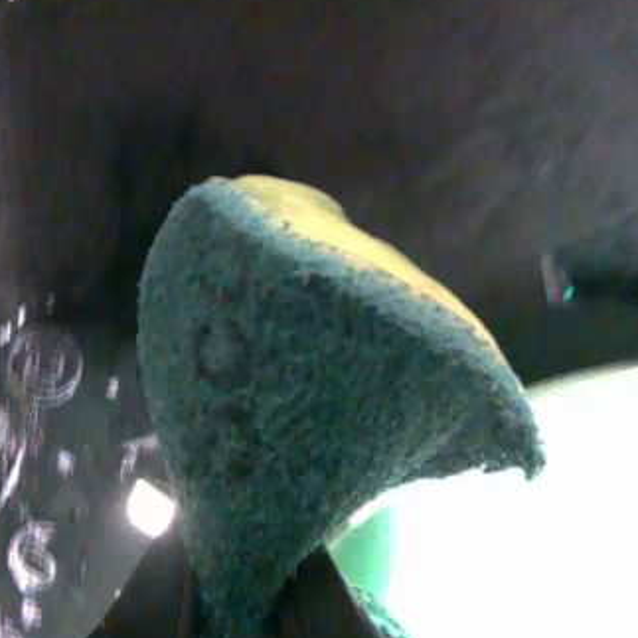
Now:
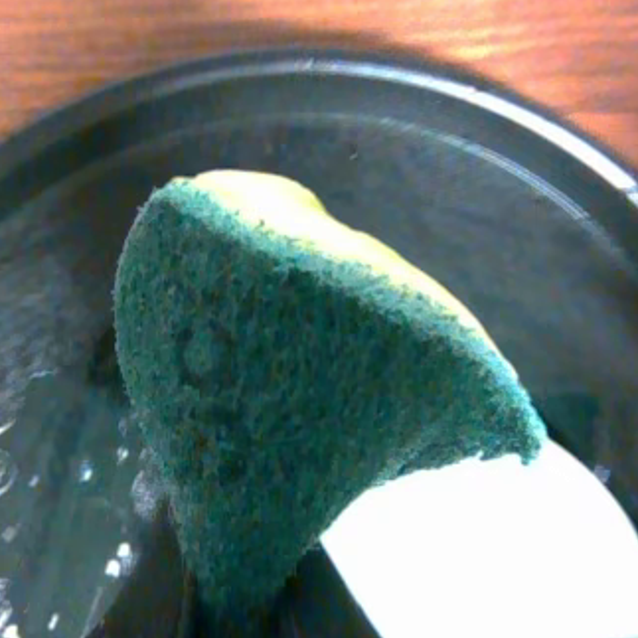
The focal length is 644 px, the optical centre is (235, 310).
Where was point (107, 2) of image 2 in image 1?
out of view
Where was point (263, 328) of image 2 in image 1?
moved
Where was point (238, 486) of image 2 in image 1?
moved
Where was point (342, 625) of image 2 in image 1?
on the gripper
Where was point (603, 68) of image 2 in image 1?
out of view
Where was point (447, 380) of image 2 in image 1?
on the gripper
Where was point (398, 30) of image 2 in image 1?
out of view
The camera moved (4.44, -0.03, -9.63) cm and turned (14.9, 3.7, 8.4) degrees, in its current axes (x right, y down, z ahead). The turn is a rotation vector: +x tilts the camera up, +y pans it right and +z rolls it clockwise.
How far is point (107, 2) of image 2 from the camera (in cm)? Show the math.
In image 1: out of view, so can't triangulate
Depth ≈ 22.6 cm
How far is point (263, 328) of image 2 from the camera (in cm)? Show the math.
In image 1: it moved, so can't triangulate
Depth ≈ 6.9 cm
